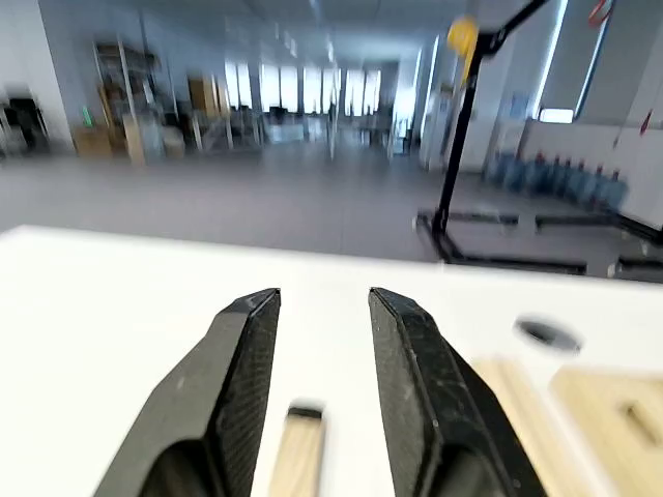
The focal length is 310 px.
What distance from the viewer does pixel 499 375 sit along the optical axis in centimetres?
24.0

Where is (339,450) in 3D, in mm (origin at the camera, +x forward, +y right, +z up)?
(187, 5, -107)

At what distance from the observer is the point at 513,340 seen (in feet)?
0.908

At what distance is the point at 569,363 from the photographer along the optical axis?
0.255 metres

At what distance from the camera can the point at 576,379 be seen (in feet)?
0.786

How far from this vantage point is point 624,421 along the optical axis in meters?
0.202

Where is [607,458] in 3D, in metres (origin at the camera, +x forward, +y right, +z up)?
(0.186, 0.166, -0.113)

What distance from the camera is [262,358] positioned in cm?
7.6

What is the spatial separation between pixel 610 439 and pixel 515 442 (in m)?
0.216

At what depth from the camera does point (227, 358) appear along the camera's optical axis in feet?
0.203

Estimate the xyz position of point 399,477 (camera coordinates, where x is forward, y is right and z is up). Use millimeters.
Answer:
(67, 14, -44)

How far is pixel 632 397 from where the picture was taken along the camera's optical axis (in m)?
0.216

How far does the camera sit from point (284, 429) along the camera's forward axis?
0.194 meters

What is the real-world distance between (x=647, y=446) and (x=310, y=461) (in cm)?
20.6

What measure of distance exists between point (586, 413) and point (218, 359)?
26.0 centimetres

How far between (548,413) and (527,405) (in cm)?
1.3
